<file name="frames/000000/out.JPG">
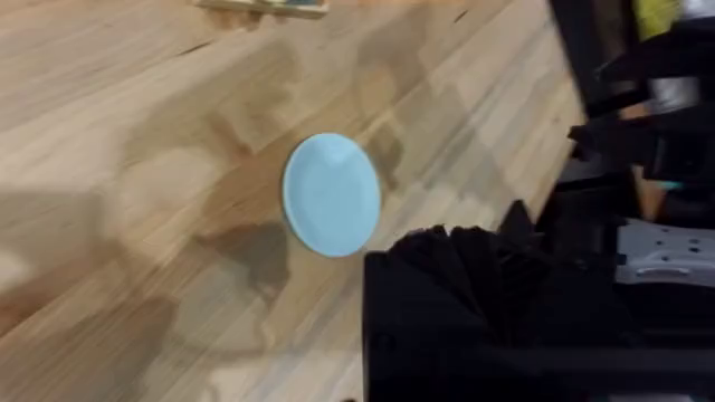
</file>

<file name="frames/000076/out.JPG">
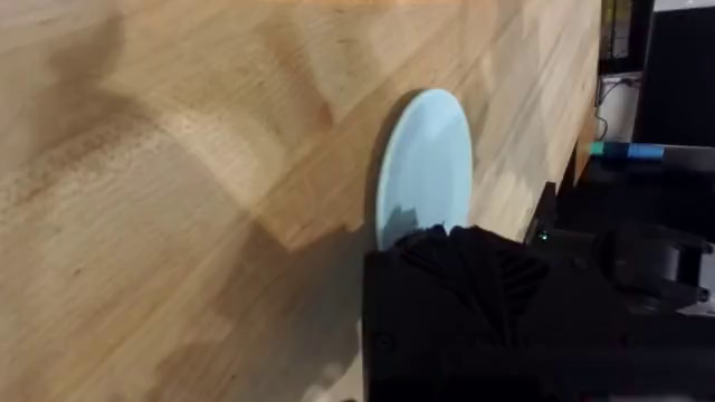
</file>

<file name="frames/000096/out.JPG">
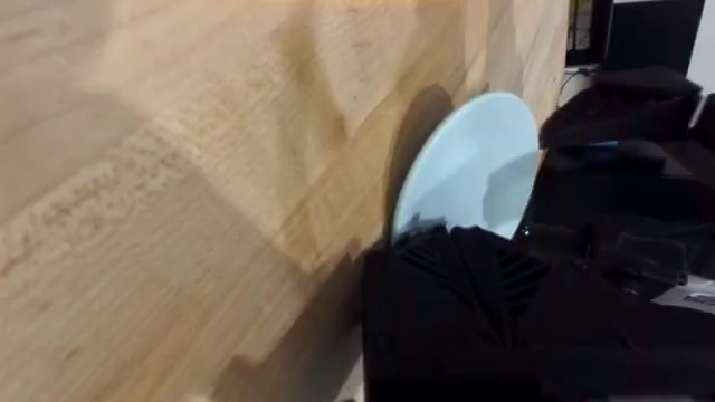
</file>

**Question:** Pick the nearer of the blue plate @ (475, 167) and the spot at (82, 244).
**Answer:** spot at (82, 244)

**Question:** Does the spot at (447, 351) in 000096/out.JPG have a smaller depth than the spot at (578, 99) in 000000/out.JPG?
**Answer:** yes

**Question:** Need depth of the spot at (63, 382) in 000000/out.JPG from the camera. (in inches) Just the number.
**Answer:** 9

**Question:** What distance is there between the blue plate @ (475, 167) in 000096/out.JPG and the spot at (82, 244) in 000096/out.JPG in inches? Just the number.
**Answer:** 7

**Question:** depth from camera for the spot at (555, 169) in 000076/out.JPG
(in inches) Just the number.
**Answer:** 22

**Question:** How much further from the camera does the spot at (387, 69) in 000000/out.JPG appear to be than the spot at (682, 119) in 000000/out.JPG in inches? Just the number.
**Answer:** 7

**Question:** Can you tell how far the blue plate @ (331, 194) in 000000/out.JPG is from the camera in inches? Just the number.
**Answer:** 15

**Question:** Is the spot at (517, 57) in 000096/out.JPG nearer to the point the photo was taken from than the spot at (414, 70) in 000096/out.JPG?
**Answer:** no

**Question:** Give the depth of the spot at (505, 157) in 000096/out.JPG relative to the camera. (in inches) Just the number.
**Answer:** 8

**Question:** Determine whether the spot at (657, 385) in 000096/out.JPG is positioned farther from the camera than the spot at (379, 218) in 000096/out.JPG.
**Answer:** no

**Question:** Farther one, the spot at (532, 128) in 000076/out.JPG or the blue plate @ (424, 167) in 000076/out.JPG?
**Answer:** spot at (532, 128) in 000076/out.JPG

